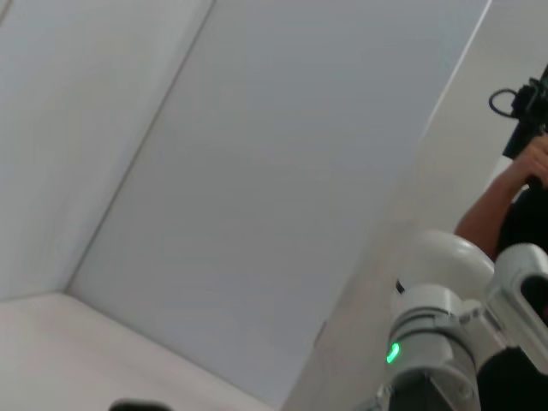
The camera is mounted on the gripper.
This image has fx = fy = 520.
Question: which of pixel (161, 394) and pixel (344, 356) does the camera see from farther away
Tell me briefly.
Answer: The farther one is pixel (344, 356).

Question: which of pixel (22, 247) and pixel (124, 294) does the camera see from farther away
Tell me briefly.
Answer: The farther one is pixel (124, 294).

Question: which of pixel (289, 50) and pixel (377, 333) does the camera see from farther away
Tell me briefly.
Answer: The farther one is pixel (377, 333).

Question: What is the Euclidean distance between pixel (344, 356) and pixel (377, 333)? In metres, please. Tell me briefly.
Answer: Around 0.121 meters.

